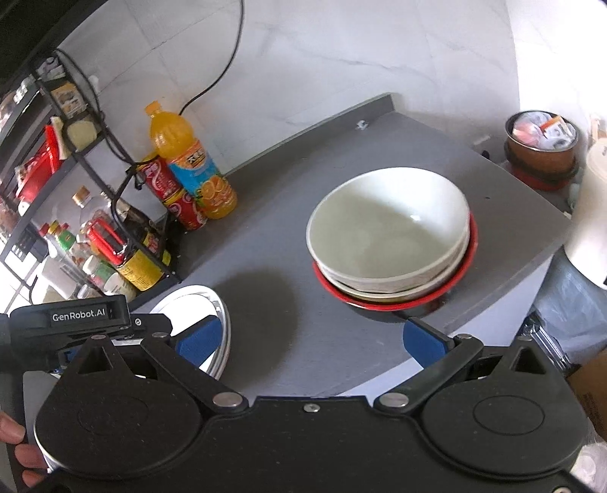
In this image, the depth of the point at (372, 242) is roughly 31.9 centimetres.
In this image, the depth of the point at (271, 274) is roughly 42.7 centimetres.
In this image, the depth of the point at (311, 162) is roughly 60.4 centimetres.
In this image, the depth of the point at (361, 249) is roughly 31.6 centimetres.
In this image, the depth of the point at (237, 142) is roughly 59.3 centimetres.
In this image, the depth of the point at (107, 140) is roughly 44.4 centimetres.
